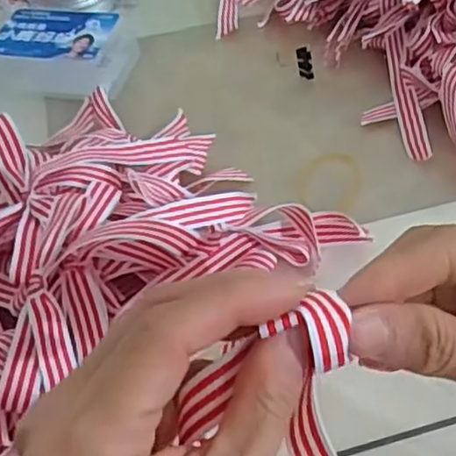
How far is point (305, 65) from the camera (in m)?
0.449
